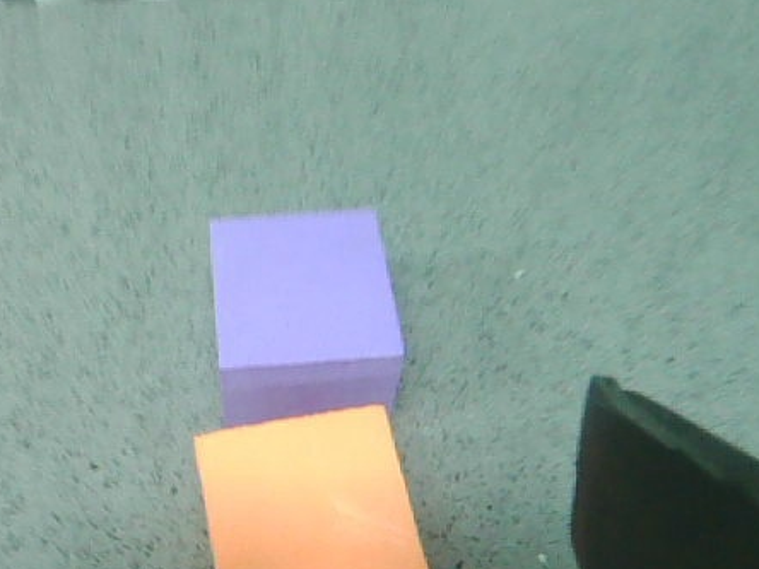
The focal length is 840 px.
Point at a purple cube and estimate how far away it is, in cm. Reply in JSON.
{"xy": [308, 334], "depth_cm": 27.1}
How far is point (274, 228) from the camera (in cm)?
29.7
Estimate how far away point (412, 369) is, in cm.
33.0
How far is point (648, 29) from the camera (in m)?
0.454
